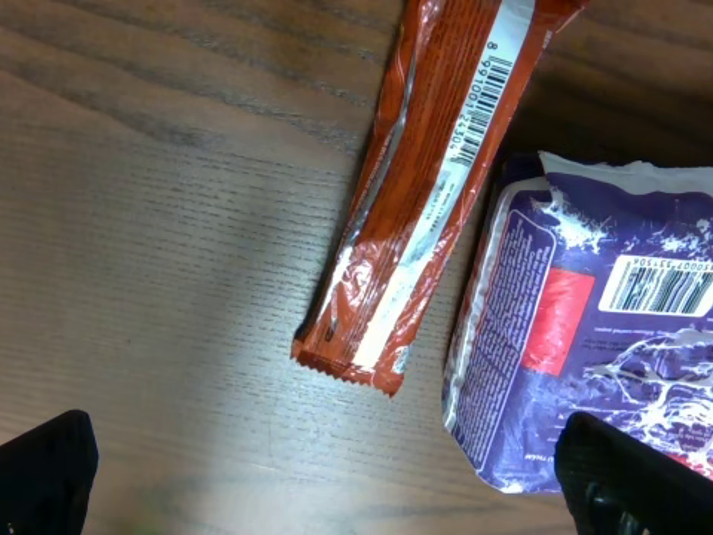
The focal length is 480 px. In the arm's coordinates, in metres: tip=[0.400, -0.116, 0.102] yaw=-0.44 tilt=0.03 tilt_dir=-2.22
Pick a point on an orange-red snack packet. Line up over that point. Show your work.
Orange-red snack packet: pixel (471, 45)
Spot straight below the gripper: (325, 219)
Gap right in the image ≈ 0.042 m
Gap up in the image ≈ 0.066 m
Image right, in the arm's axes = (cos(yaw), sin(yaw)) = (cos(-0.44), sin(-0.44)) = (0.905, -0.426)
Image up, in the arm's axes = (-sin(yaw), cos(yaw)) = (0.426, 0.905)
Move = gap right × image right + gap up × image up = 0.042 × (0.905, -0.426) + 0.066 × (0.426, 0.905) = (0.066, 0.042) m
Target = tip + move = (0.400, -0.116) + (0.066, 0.042) = (0.466, -0.074) m
Length of the move = √(0.066² + 0.042²) = 0.078 m
Already lined up (within 0.02 m)? 0.078 ≥ 0.02, so no
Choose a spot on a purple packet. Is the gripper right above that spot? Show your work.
Purple packet: pixel (626, 326)
Spot straight below the gripper: (325, 219)
Gap right in the image ≈ 0.093 m
Gap up in the image ≈ -0.009 m
Image right, in the arm's axes = (cos(yaw), sin(yaw)) = (cos(-0.44), sin(-0.44)) = (0.905, -0.426)
Image up, in the arm's axes = (-sin(yaw), cos(yaw)) = (0.426, 0.905)
Move = gap right × image right + gap up × image up = 0.093 × (0.905, -0.426) + (-0.009) × (0.426, 0.905) = (0.080, -0.048) m
Target = tip + move = (0.400, -0.116) + (0.080, -0.048) = (0.480, -0.164) m
Length of the move = √(0.080² + (-0.048)²) = 0.093 m
Lined up (within 0.02 m)? 0.093 ≥ 0.02, so no
